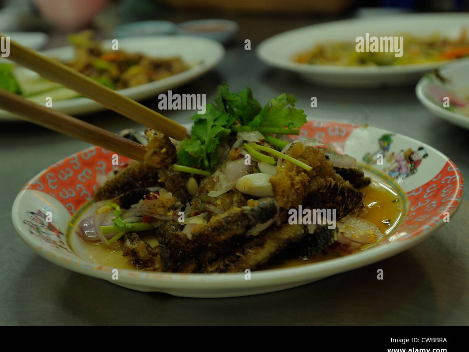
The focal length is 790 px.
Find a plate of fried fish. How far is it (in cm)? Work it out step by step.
Pixel: (239, 201)
Edge pixels: (15, 222), (459, 181)
Size in pixels = sqrt((459 - 15)^2 + (222 - 181)^2) = 446 px
Actual size ≈ 23.3 cm
Distance = focal length * actual size / size in pixels = 790 * 23.3 / 446 = 41.3 cm
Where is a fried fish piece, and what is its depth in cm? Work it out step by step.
Pixel: (216, 228)
Edge pixels: (159, 243), (277, 210)
Size in pixels = sqrt((277 - 159)^2 + (243 - 210)^2) = 123 px
Actual size ≈ 5.8 cm
Distance = focal length * actual size / size in pixels = 790 * 5.8 / 123 = 37.3 cm
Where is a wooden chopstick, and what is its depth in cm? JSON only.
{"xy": [60, 72], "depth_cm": 40.4}
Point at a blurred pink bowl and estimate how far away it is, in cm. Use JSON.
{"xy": [72, 1], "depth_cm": 111.9}
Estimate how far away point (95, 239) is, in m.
0.427
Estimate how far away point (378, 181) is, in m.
0.459
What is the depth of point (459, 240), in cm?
42.2
